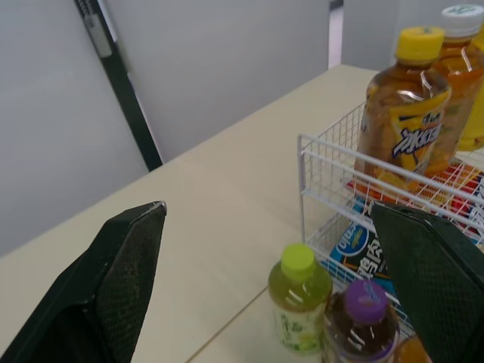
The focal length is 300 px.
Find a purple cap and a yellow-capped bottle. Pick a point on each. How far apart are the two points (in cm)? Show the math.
Purple cap: at (365, 299), depth ≈ 22.1 cm
Yellow-capped bottle: at (407, 96), depth ≈ 23.2 cm
Difference in the image plane ≈ 16.0 cm
Depth difference = 23.2 − 22.1 = 1.1 cm
Straight-line distance = √(difference in the image plane² + depth difference²) = √(16.0² + 1.1²) = 16.0 cm
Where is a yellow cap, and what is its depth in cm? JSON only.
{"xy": [419, 41], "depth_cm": 21.6}
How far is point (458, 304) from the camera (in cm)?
6.2
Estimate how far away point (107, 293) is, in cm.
6.0
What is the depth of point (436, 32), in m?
0.22
